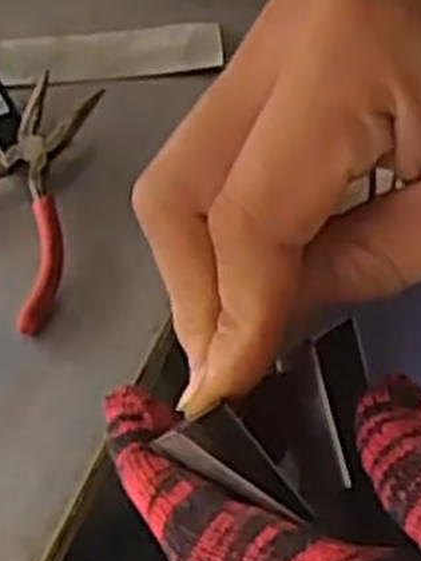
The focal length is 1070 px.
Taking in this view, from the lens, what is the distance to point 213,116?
246 millimetres

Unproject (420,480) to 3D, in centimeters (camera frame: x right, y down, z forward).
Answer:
(4.5, 4.3, 23.0)

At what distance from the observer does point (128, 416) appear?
0.269 m

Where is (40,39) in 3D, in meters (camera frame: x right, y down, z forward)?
(-0.102, -0.143, 0.653)

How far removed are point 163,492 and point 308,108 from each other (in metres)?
0.096

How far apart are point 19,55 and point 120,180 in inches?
4.42

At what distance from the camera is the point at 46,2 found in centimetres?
68.9

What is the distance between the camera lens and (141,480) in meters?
0.258

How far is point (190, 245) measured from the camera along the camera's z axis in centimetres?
25.0

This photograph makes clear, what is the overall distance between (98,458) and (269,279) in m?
0.298

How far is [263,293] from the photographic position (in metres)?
0.235

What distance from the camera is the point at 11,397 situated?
0.531 metres

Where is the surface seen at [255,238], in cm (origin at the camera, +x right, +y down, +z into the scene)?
(1.0, -0.9, 23.1)

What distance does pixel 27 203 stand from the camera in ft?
1.922

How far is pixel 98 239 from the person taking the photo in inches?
22.39
